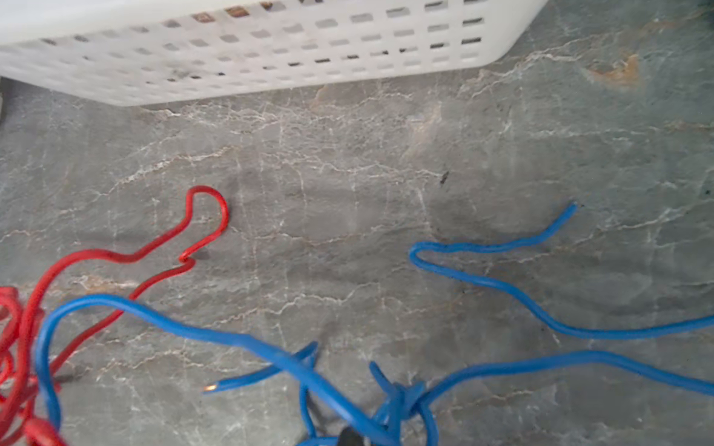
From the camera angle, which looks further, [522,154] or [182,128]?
[182,128]

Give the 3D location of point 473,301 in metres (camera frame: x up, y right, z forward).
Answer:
(-0.027, 0.044, 0.151)

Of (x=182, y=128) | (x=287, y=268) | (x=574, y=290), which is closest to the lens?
(x=574, y=290)

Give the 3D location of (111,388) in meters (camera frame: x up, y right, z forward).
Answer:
(-0.067, -0.105, 0.179)

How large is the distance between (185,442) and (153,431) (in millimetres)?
15

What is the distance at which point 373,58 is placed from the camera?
14.7 cm

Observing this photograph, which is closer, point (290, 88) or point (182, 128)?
point (290, 88)

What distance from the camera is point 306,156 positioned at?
180 mm

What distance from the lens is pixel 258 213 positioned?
18.0 cm

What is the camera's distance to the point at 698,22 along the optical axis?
15.2 centimetres

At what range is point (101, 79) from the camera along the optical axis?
0.157 meters

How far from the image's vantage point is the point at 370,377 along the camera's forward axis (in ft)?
0.505

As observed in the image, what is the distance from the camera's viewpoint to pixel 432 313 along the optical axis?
0.504ft

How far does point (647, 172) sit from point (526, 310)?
6.4 cm

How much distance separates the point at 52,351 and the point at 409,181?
0.177 m

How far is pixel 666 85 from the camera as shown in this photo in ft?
0.494

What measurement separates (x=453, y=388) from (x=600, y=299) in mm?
59
